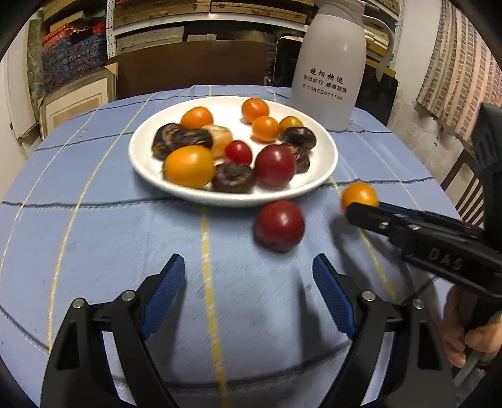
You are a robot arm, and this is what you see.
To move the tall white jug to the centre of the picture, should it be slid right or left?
Left.
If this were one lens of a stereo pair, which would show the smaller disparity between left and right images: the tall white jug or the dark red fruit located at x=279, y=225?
The tall white jug.
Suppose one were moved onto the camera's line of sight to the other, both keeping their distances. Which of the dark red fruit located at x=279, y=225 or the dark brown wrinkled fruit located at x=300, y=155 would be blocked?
The dark brown wrinkled fruit.
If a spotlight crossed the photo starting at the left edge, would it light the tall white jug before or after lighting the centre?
After.
